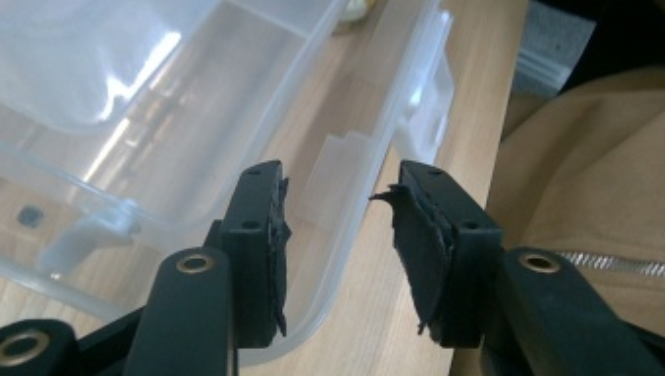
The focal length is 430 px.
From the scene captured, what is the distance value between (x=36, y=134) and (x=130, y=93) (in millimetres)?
60

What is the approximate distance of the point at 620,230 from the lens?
0.231 metres

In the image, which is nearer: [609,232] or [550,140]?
[609,232]

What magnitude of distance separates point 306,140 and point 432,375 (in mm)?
162

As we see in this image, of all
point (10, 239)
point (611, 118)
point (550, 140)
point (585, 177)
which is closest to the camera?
point (10, 239)

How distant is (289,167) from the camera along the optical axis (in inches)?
10.66

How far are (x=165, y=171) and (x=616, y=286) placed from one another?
25.6cm

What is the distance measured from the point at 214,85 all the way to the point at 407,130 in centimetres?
14.8

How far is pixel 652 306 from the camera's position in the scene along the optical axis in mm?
217

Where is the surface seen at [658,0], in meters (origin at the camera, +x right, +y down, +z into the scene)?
(0.277, -0.159, 0.382)

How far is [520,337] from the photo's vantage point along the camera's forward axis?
0.062 m

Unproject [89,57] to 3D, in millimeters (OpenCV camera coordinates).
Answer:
(-159, -85, 271)

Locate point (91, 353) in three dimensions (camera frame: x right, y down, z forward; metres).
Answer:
(-0.037, 0.026, 0.063)

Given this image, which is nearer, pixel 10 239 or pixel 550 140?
pixel 10 239

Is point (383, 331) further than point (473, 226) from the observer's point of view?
Yes

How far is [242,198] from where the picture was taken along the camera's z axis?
0.293 feet

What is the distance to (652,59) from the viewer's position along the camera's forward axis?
0.415m

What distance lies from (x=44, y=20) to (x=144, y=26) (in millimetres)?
63

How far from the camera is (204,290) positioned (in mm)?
64

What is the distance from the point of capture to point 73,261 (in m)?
0.219

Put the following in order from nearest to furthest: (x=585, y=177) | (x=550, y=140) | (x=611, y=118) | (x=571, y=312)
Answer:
(x=571, y=312)
(x=585, y=177)
(x=611, y=118)
(x=550, y=140)

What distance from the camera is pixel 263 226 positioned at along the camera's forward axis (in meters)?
0.078
